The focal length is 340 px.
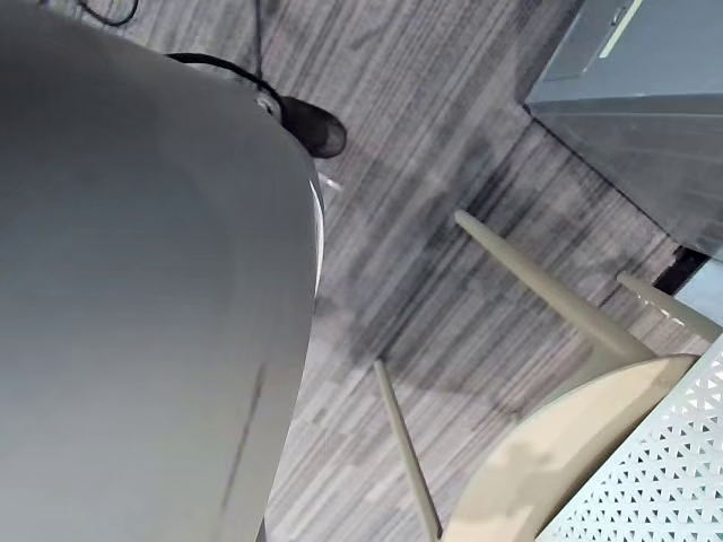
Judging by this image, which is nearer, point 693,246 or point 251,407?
point 251,407

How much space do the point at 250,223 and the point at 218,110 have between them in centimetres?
3.7

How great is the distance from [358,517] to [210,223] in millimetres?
1168

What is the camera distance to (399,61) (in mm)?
614

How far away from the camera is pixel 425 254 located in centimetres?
73.0

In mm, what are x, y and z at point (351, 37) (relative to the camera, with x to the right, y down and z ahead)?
(-33, -423, 594)

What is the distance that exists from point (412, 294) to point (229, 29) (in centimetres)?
59.1

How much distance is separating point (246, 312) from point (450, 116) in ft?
2.246

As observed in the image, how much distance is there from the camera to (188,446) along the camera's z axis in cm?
6.3

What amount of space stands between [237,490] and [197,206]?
0.066 m

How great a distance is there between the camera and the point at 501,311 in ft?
2.654

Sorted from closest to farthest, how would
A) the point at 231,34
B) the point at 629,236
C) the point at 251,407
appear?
the point at 251,407 → the point at 231,34 → the point at 629,236

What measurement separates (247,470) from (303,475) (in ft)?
3.226

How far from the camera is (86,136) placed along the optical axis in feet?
0.272

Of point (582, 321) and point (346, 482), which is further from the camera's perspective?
point (346, 482)

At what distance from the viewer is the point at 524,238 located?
75.1 centimetres

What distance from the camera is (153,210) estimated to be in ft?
0.208

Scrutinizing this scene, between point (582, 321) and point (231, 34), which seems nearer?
point (582, 321)

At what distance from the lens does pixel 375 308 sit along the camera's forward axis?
773 millimetres

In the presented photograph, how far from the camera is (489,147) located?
681 mm

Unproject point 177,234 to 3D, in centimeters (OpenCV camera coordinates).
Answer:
(-3.7, -0.9, 6.6)

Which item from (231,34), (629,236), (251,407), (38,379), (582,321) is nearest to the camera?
(38,379)

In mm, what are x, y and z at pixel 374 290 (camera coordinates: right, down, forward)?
(8, 22, 753)
